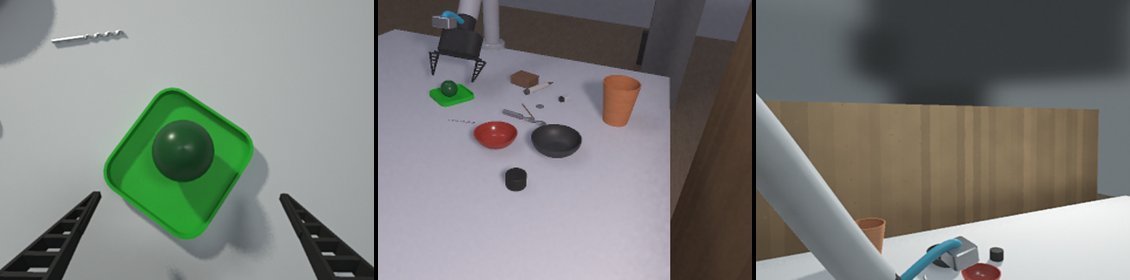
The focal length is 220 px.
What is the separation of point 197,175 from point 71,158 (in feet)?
0.346

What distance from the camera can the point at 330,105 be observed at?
0.586 ft

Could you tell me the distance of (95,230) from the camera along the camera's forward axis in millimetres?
164

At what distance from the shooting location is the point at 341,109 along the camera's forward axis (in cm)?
17.8

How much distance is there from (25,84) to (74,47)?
5.2 centimetres

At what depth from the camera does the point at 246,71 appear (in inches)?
7.24

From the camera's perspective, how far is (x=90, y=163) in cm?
17.2

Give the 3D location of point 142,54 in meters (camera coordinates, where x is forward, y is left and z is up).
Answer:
(0.187, 0.039, 0.074)

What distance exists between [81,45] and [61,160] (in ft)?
0.331

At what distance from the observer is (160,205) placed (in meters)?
0.164

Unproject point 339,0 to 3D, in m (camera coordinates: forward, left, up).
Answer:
(0.194, -0.138, 0.127)

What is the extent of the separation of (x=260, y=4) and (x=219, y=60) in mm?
68

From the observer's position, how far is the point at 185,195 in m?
0.165

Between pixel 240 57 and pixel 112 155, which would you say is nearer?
pixel 112 155

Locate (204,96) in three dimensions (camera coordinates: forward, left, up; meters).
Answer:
(0.180, -0.015, 0.037)

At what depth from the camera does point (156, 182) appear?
16.6cm

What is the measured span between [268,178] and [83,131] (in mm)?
153

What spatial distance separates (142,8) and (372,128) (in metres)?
0.222

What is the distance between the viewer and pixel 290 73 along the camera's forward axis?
18.3 cm
